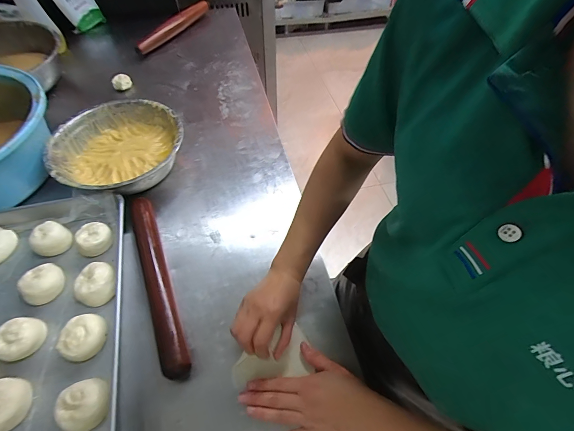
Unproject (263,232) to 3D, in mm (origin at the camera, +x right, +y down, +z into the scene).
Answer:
(-45, 32, 574)

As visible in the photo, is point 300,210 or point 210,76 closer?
point 300,210

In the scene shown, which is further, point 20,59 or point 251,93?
point 20,59

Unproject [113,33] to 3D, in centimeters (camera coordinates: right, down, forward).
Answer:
(-72.0, -75.3, 124.1)

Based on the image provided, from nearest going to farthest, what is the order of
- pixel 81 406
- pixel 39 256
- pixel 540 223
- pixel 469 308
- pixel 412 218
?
pixel 540 223 → pixel 469 308 → pixel 412 218 → pixel 81 406 → pixel 39 256

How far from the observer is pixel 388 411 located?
0.351 metres

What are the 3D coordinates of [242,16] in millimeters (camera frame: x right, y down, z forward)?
(-179, -799, 1206)

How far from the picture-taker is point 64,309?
492 mm

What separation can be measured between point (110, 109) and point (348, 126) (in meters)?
0.591

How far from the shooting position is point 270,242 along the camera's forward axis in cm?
56.3

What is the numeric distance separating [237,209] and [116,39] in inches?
43.53

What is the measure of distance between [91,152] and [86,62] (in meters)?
0.449

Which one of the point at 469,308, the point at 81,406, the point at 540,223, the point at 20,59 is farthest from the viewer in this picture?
the point at 20,59

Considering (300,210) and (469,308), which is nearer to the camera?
(469,308)

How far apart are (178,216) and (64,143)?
1.004ft

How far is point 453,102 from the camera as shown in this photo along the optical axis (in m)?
0.195

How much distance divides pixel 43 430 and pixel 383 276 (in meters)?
0.489

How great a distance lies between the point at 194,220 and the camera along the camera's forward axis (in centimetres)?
59.0

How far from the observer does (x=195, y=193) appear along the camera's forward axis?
2.046 feet

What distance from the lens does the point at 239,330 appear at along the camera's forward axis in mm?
402

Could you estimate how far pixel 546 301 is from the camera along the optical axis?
152 mm

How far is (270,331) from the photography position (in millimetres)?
387

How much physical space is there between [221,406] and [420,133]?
0.422 meters
